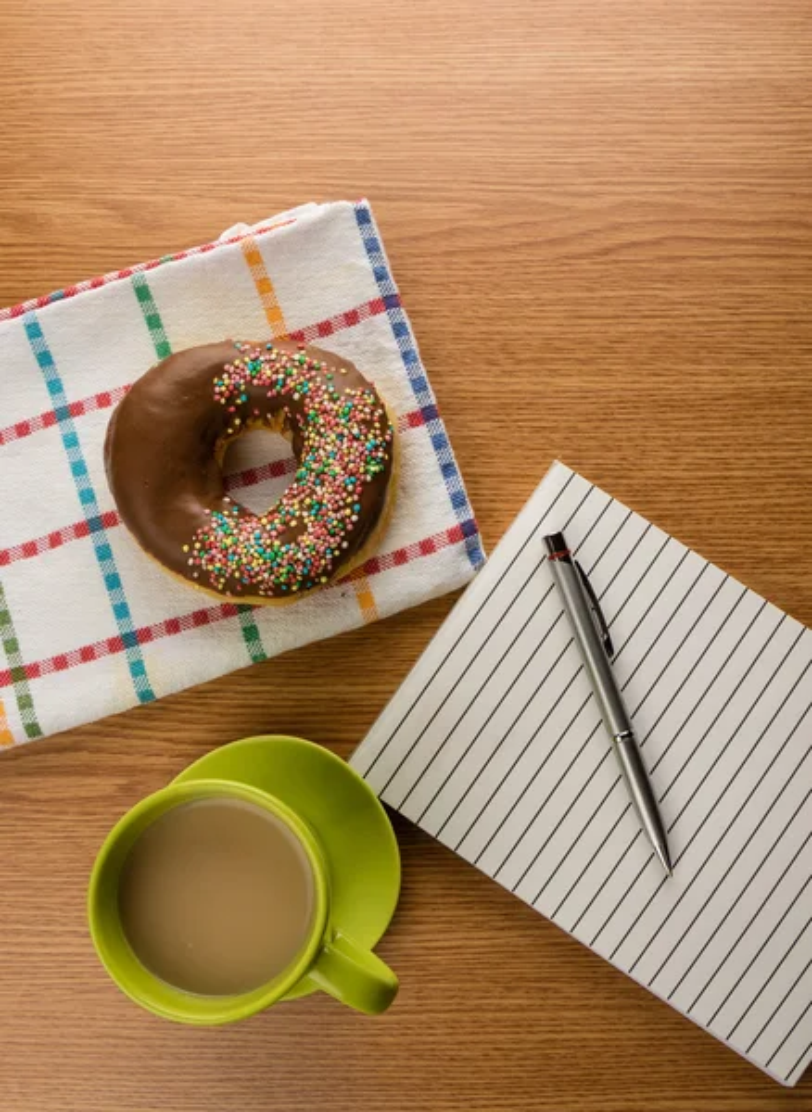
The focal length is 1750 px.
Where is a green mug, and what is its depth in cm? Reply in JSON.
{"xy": [310, 962], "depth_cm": 59.3}
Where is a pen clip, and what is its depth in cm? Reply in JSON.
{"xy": [596, 612], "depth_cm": 67.4}
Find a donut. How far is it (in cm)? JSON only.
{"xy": [197, 443], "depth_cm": 64.3}
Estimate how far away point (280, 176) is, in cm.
68.5
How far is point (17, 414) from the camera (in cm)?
67.6
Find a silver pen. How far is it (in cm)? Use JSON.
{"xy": [607, 686], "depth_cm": 67.0}
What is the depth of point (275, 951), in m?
0.620
